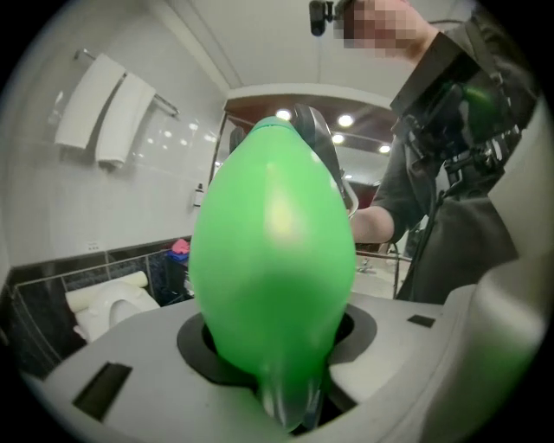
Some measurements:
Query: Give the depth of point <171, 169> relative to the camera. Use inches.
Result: 25.0
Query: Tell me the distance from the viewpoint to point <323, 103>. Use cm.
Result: 75.6
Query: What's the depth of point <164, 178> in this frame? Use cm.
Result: 59.9
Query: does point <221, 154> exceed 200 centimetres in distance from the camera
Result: No
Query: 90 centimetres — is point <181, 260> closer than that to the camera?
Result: Yes
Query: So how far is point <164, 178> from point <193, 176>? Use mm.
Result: 234
